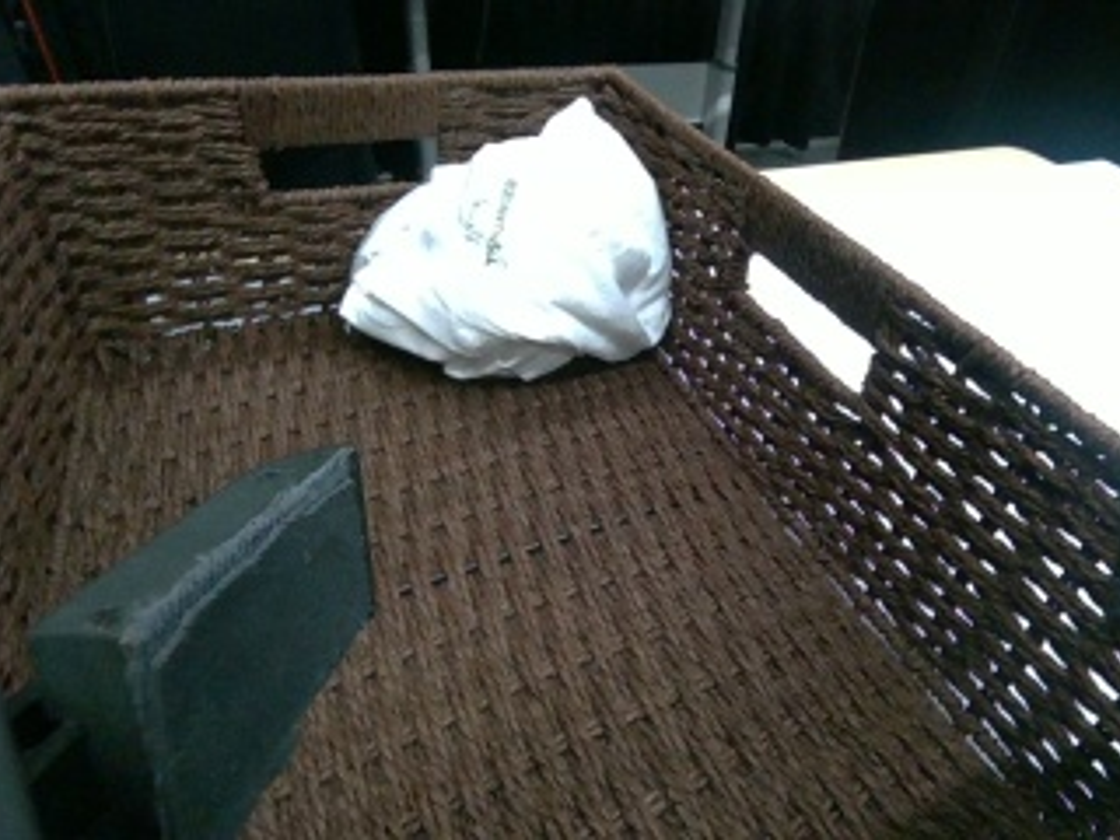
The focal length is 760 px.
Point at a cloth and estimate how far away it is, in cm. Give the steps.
Location: (516, 246)
Opposite edges: (374, 338), (659, 202)
Size in the image = sqrt((659 - 374)**2 + (338 - 202)**2) = 316 px
Actual size ~ 14.2 cm
Distance = focal length * actual size / size in the image = 760 * 14.2 / 316 = 34.2 cm
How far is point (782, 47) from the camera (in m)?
2.16
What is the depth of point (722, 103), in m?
1.99
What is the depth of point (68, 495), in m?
0.28
